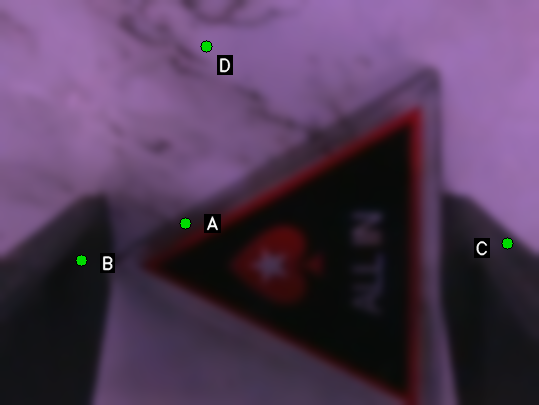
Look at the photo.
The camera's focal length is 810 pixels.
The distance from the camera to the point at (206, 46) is 15 cm.
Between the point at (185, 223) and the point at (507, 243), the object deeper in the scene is the point at (185, 223).
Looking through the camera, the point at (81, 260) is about 13 cm away.
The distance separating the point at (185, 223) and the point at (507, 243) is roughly 6 cm.
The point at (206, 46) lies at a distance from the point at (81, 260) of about 4 cm.
